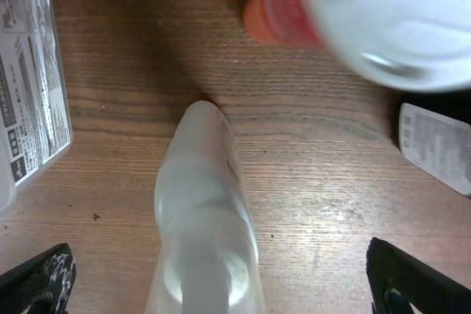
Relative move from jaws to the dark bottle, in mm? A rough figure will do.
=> It's 110 mm right, 32 mm up and 55 mm forward.
